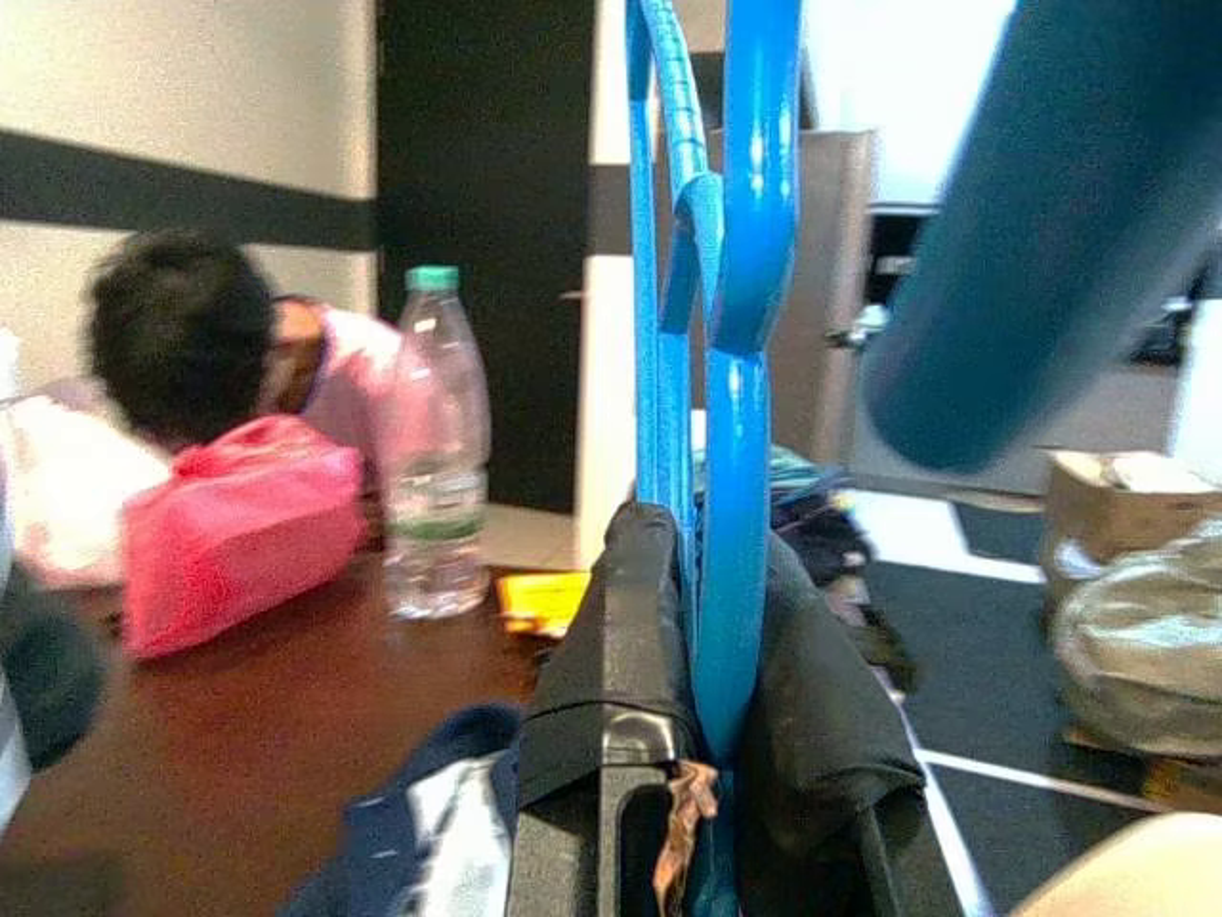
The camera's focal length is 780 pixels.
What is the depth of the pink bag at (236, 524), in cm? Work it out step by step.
True span ≈ 19.3 cm
Endpoints: (129, 578), (360, 464)
Span in pixels = √((360 - 129)² + (578 - 464)²) = 258 px
Depth = focal length × true span / span in pixels = 780 × 19.3 / 258 = 58.3 cm
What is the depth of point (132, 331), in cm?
76.4
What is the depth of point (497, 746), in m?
0.406
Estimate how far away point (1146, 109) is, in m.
0.071
